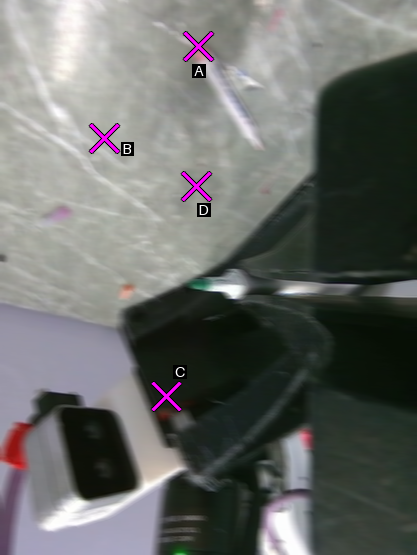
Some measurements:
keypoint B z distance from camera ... 34 cm
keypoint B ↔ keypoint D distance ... 11 cm
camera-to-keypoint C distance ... 17 cm
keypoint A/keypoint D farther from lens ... keypoint D
